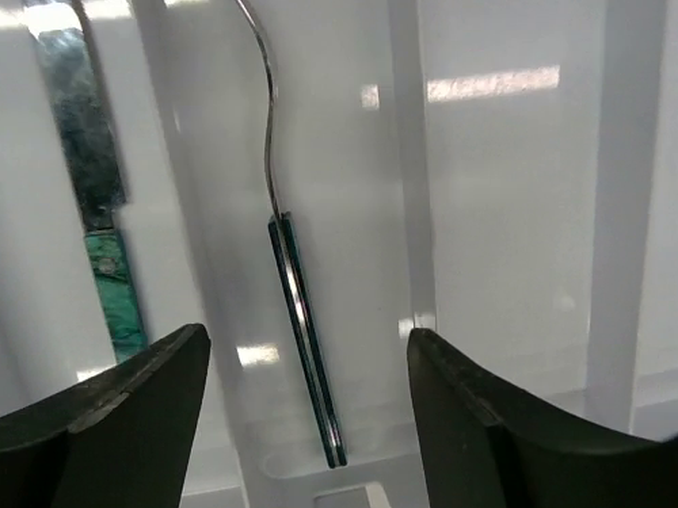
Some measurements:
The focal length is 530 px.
What depth does the camera see the teal-handled knife at 99,236 at in centimetres? A rough figure will do. Answer in JSON.
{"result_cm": 18}
What depth does the camera see the teal-handled utensil at 303,336 at in centimetres? A rough figure will do. Answer in JSON.
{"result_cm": 21}
What depth does the camera see the surface at 316,291 at in centimetres? A rough figure will do. Answer in JSON.
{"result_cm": 20}
